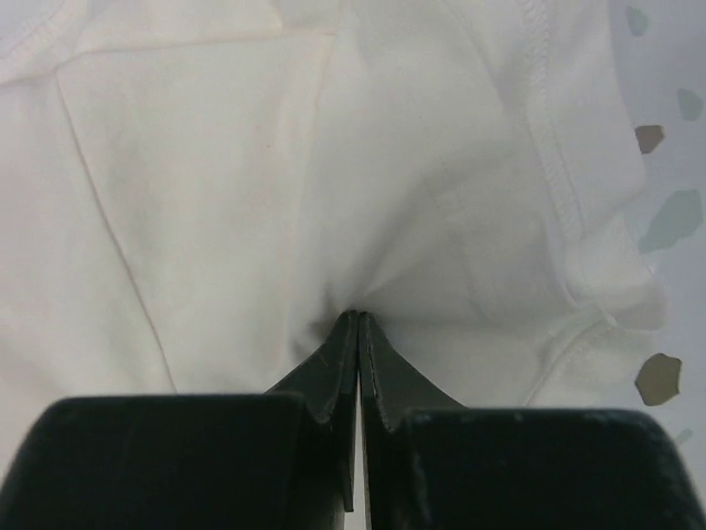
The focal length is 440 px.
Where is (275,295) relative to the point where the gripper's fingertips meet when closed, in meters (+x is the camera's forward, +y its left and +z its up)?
(0.001, 0.029, 0.010)

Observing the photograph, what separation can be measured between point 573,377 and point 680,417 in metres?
0.040

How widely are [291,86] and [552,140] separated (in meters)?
0.082

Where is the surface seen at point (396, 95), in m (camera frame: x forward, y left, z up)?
(0.132, -0.011, 0.054)

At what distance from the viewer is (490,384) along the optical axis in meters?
0.151

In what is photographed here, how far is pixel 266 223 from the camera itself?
5.75 inches

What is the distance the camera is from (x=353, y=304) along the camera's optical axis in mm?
147

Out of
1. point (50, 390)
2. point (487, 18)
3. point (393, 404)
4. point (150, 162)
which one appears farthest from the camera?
point (50, 390)

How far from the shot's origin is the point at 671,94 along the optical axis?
0.414 ft

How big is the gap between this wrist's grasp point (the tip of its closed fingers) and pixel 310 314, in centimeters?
1.7

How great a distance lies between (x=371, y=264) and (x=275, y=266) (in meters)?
0.033

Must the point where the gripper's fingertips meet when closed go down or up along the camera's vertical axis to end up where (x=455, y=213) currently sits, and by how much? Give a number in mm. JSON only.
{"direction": "up", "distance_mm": 36}

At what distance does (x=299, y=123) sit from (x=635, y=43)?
102 millimetres

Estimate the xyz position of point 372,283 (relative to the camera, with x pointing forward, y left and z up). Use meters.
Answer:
(0.144, -0.003, -0.004)

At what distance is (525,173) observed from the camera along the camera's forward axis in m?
0.132

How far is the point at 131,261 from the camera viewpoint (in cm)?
15.6

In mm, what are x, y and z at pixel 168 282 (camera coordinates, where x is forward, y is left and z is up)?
(155, 69, -4)

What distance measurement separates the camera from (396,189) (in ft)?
0.444

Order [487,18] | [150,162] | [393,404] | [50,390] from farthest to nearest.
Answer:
[50,390] > [150,162] > [487,18] > [393,404]

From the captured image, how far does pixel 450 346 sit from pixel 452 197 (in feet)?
0.170

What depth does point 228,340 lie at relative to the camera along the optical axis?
15.5 cm

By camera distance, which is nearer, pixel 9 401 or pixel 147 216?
pixel 147 216

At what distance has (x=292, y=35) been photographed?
0.441 ft

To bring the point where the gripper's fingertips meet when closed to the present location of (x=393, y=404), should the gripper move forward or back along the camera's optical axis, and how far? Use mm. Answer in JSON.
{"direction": "back", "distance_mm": 76}

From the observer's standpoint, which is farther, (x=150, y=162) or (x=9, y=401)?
(x=9, y=401)

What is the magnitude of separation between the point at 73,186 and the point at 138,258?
0.114 ft
